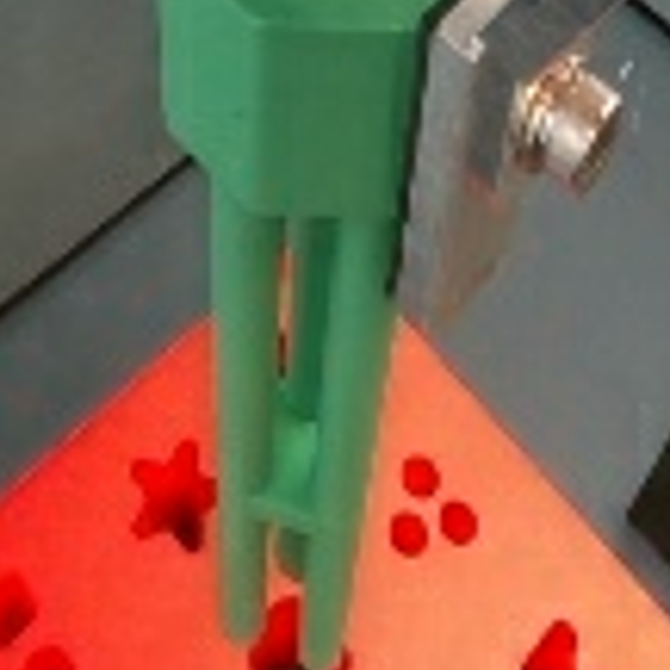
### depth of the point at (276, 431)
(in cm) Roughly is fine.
19 cm

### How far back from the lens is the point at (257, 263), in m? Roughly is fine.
0.16 m

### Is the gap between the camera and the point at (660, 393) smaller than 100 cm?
yes

